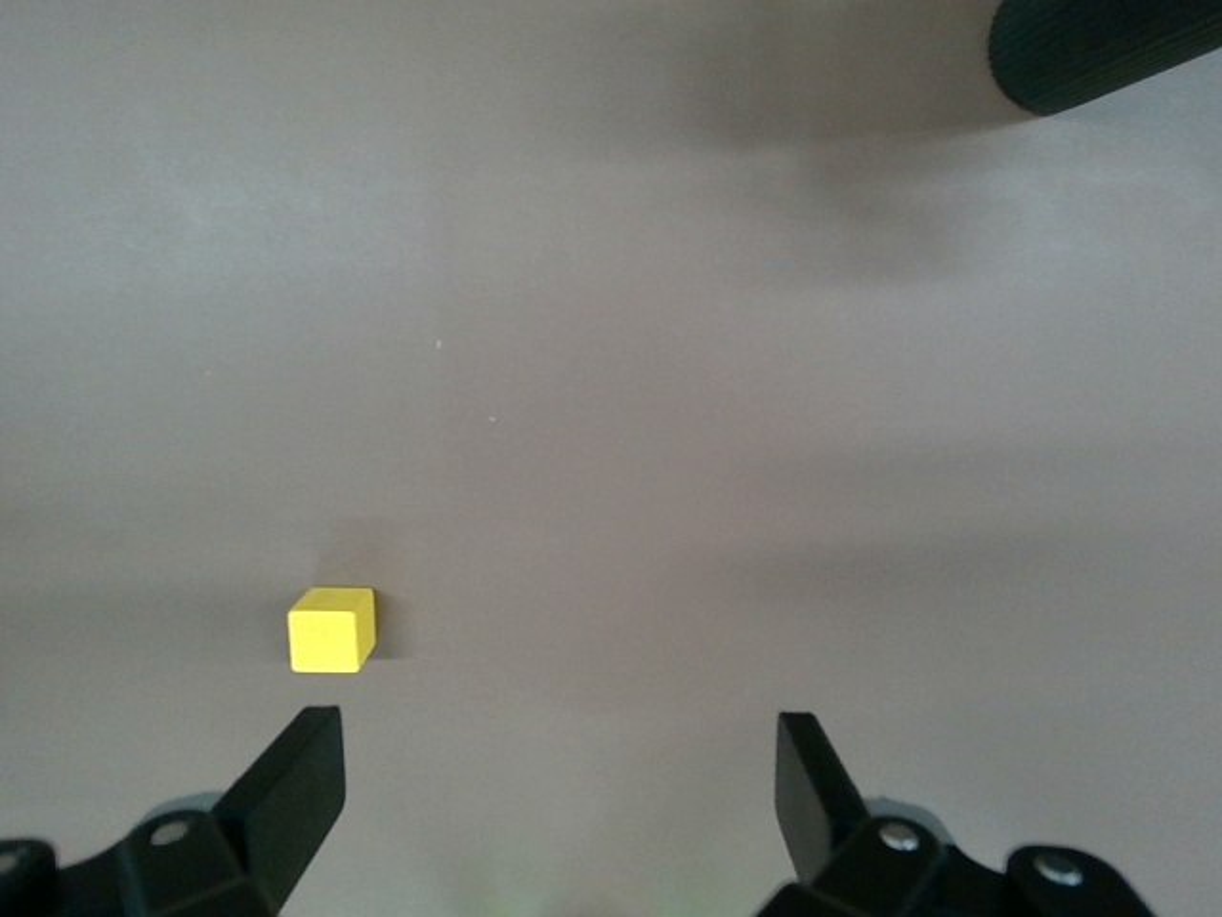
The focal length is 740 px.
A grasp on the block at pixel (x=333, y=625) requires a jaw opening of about 0.062 metres.
